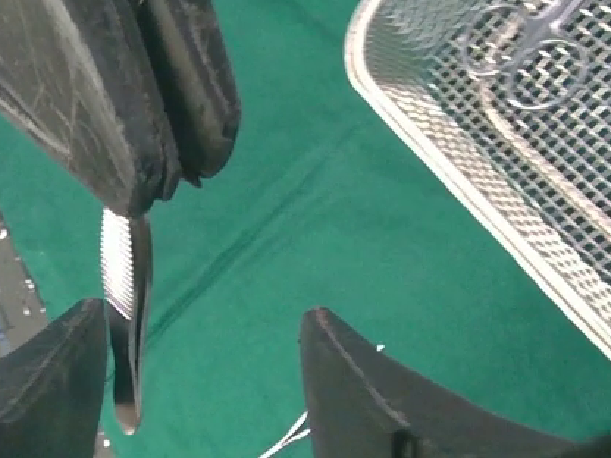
The range from the camera to the slim ribbed steel instrument near (125, 309) is 10.4 cm.
In camera coordinates, the spot at (128, 304) has a depth of 10.3 cm.
In this photo, of the spot at (260, 215) and the spot at (28, 24), the one closer to the camera is the spot at (28, 24).
